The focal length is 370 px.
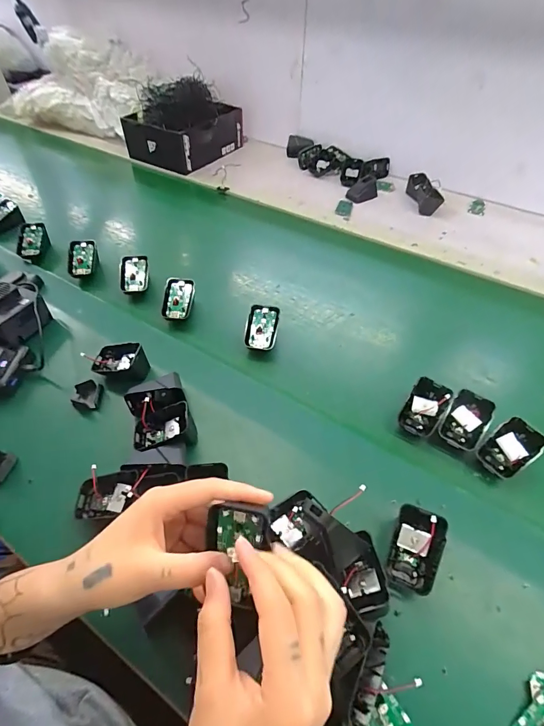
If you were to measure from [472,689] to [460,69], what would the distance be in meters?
1.35

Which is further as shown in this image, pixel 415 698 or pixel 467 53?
pixel 467 53

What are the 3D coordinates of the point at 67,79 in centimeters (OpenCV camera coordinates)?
(-55.3, -76.7, 101.3)

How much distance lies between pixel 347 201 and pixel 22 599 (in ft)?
2.77

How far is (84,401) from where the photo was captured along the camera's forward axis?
0.47m

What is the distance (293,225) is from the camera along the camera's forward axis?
0.75 meters

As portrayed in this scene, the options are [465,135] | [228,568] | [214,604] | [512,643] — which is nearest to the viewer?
[214,604]

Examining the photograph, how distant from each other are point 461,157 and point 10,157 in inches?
56.65

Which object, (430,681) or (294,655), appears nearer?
(294,655)

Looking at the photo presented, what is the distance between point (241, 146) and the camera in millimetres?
1019

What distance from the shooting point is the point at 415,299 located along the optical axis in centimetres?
62.7

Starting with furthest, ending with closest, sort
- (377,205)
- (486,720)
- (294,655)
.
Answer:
(377,205), (486,720), (294,655)

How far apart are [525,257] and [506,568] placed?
1.877 feet

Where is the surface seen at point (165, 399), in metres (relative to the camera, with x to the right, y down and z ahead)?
(-0.131, 0.045, 0.461)

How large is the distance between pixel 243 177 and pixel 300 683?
0.95 meters

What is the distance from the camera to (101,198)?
107.5 cm

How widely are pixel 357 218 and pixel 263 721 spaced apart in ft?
2.56

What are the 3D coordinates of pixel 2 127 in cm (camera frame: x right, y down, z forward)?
(-83.7, -73.3, 116.2)

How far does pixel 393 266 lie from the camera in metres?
0.66

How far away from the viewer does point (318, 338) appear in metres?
0.60

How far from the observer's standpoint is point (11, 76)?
4.023 ft

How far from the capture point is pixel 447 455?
0.44 meters

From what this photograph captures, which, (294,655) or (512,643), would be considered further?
(512,643)
